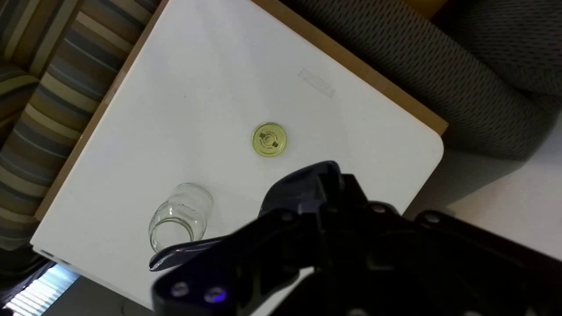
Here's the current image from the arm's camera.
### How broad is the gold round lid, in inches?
Approximately 2.6 in

